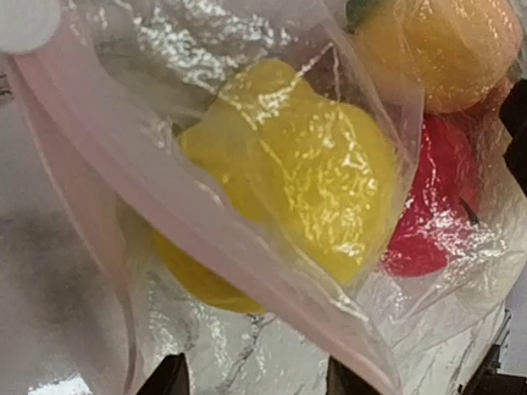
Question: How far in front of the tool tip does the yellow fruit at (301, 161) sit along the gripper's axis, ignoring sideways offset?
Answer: 3.0 centimeters

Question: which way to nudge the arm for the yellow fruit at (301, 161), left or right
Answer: right

